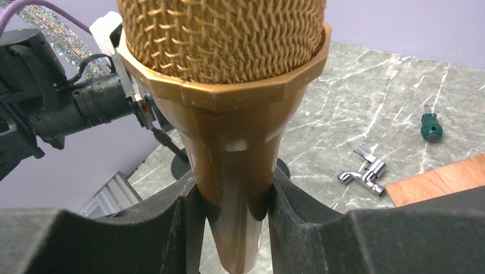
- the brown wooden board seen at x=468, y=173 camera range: 17 in
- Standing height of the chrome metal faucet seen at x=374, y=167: 1 in
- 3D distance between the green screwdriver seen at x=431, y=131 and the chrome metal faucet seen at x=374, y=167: 5 in
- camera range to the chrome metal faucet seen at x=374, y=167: 19 in
